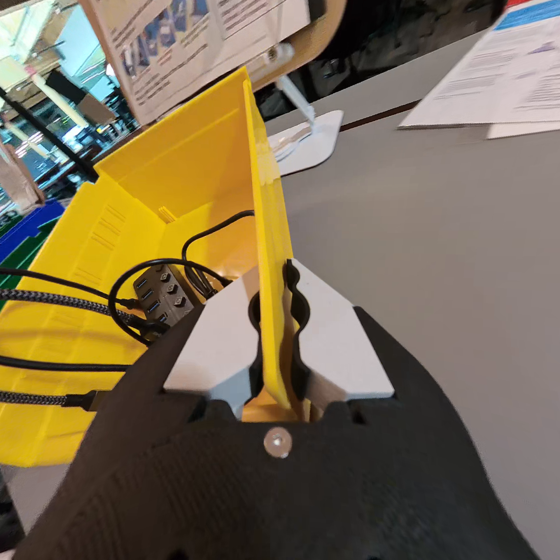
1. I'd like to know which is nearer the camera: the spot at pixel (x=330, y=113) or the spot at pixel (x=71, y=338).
the spot at pixel (x=71, y=338)
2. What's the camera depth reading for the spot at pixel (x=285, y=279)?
around 13.7 cm
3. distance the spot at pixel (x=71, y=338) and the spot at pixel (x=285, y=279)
around 20.3 cm
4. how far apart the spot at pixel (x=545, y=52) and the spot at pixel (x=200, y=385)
around 47.6 cm
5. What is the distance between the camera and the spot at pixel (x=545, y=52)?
around 26.6 cm
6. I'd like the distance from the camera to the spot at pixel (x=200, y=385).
around 6.5 cm
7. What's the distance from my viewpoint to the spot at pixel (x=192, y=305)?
around 19.5 cm
